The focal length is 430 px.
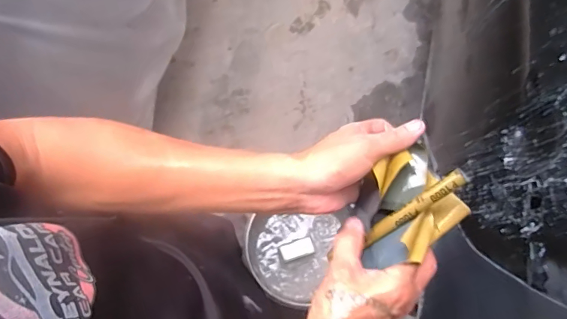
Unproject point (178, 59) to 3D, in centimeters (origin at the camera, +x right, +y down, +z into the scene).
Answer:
(-38.1, -36.2, 154.8)

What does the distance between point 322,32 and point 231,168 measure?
4.239 feet

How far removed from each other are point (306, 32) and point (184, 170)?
1.302 m

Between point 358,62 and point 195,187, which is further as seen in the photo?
point 358,62

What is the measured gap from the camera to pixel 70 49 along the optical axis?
0.731 meters

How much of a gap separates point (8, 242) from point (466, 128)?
28.36 inches

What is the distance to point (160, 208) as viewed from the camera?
39.0 centimetres

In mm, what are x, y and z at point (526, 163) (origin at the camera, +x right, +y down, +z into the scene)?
(342, 5, 601)

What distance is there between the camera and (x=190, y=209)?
39.4 centimetres

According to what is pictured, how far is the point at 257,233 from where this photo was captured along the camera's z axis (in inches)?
48.53

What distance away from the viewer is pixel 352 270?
0.373 m

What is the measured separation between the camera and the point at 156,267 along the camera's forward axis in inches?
13.42

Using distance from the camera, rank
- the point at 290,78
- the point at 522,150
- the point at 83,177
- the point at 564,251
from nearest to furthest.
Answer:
the point at 83,177 → the point at 564,251 → the point at 522,150 → the point at 290,78

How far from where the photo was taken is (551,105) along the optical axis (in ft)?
1.848

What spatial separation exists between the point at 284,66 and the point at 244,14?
0.255 m

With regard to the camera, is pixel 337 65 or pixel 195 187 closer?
pixel 195 187

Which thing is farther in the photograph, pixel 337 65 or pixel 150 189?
pixel 337 65

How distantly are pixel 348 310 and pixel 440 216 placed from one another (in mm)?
132

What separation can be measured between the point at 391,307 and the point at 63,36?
657mm

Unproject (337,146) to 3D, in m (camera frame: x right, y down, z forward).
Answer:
(0.050, -0.012, 0.398)

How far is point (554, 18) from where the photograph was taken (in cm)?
59.2

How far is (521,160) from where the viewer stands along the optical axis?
60.9 cm

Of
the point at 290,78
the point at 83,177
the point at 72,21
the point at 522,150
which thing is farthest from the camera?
the point at 290,78
